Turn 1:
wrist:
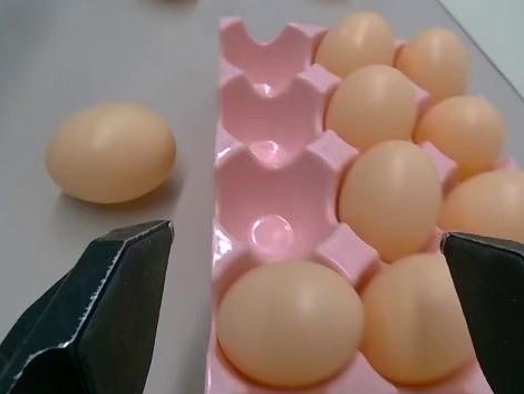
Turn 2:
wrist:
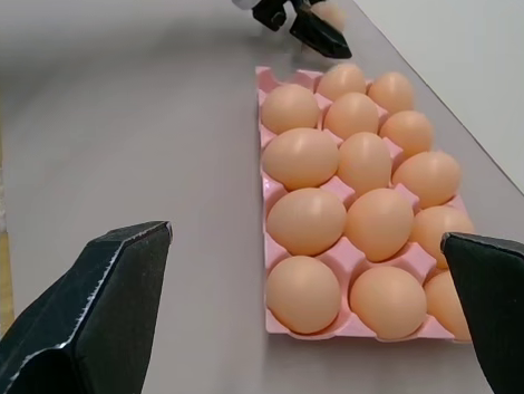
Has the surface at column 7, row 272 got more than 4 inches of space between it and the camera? Yes.
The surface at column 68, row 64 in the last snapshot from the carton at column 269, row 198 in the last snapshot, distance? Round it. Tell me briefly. Around 9 inches, point to point.
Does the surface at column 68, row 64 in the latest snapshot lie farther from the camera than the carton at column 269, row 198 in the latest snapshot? Yes.
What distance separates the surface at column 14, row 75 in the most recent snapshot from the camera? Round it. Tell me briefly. 14 inches.
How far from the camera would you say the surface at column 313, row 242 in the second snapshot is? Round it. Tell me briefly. Around 10 inches.
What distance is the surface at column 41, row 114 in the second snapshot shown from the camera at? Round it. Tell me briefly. The depth is 13 inches.
